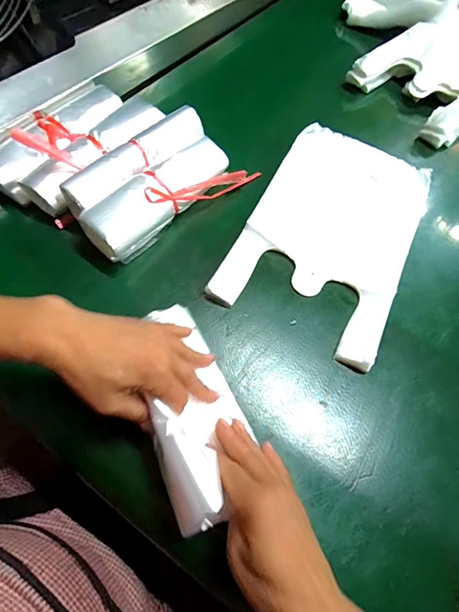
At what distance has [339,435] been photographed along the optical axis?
0.36 metres

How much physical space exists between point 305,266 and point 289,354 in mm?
114

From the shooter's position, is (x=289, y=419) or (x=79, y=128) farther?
(x=79, y=128)

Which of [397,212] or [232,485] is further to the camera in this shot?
[397,212]

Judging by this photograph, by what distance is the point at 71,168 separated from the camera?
0.44 m

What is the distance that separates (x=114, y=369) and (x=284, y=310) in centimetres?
21.6

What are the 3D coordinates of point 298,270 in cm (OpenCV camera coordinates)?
(8.3, -4.3, 44.5)

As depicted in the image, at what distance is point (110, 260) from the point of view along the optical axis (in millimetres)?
421

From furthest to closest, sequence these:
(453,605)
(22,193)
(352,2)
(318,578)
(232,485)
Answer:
(352,2) → (22,193) → (453,605) → (232,485) → (318,578)

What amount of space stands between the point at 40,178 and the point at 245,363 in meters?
0.32

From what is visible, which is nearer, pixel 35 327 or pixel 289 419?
pixel 35 327

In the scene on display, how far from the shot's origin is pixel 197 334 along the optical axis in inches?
14.86

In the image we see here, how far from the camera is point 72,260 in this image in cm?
43.4

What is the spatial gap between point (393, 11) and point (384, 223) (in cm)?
49.0

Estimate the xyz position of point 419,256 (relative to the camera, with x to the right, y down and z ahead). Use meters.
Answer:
(0.244, -0.064, 0.469)

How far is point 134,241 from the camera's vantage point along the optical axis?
1.369 ft

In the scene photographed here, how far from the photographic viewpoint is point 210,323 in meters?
0.41

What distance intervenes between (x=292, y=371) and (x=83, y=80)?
47.4cm

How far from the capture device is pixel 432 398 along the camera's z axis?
0.39 m

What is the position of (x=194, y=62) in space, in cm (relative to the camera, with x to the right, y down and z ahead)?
(-6.1, -42.4, 63.8)

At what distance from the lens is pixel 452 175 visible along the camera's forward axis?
563 mm

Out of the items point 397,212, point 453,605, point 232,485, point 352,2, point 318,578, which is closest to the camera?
point 318,578

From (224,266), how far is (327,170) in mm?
210
